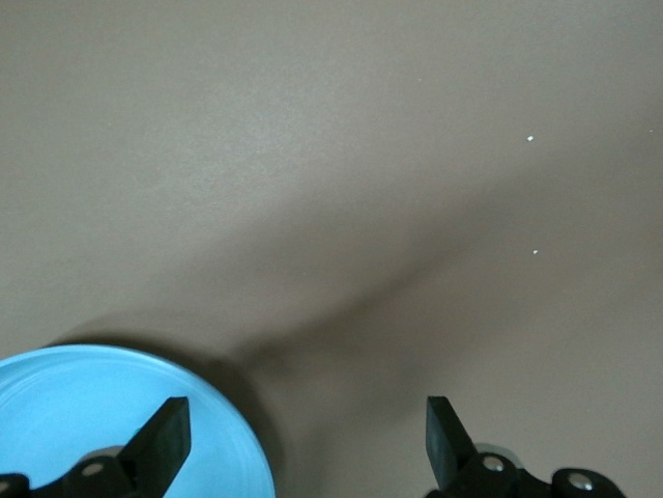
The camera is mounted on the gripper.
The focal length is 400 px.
Query: Compute the depth of the point at (497,164) in camera coordinates. A rough figure will do.
Result: 24 centimeters.
Query: How far do you reckon the point at (19,399) is from the point at (505,383)? A rough figure will do.
Result: 29 centimeters.
Query: What is the distance between the camera and the point at (176,244)? A rough figure will do.
Result: 23 centimeters.
Query: Find which of the point at (19,399) and the point at (505,383) lies farther from the camera.
Result: The point at (505,383).
